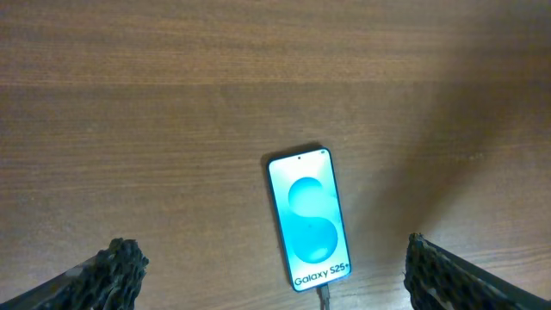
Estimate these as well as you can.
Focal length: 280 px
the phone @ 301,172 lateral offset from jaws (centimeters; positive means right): 2.9
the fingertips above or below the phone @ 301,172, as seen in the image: below
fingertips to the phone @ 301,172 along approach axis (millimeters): 200
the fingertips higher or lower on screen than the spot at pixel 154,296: higher
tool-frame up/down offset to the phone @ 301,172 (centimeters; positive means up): -8.2
